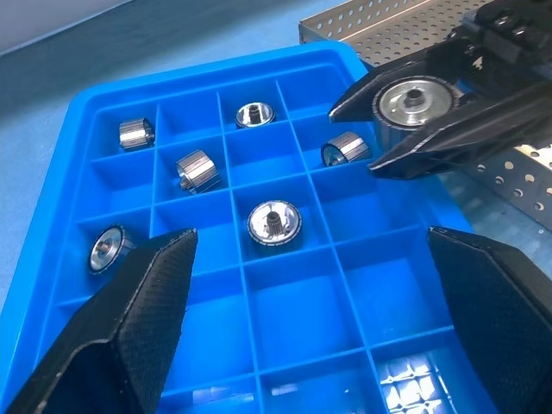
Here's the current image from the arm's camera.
Which is at a greater distance from the camera, pixel x=21, y=316 or the disc at x=273, y=223? Reply in plain English.
Between pixel x=21, y=316 and the disc at x=273, y=223, the more distant from the lens is the disc at x=273, y=223.
Pixel x=24, y=273 to pixel x=334, y=167, how far? In cm, please. A rough figure will do. Reply in plain English.
The distance separating pixel x=24, y=273 and pixel x=334, y=167 is roughly 19 cm.
From the camera's point of view, is the short cylinder at x=198, y=166 or pixel x=403, y=366 farther away? Reply in plain English.
As for pixel x=403, y=366 and the short cylinder at x=198, y=166, the farther away is the short cylinder at x=198, y=166.
